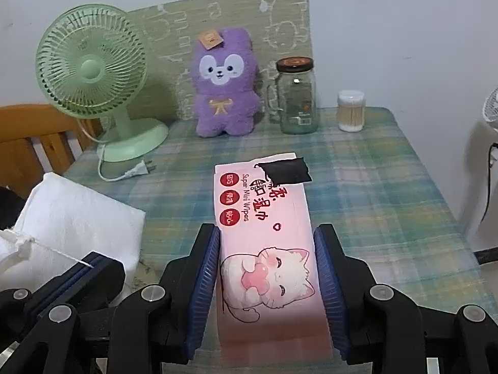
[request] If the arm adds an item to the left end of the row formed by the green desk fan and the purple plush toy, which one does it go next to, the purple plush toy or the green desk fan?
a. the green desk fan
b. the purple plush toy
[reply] a. the green desk fan
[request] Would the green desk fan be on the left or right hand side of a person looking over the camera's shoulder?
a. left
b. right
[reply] a. left
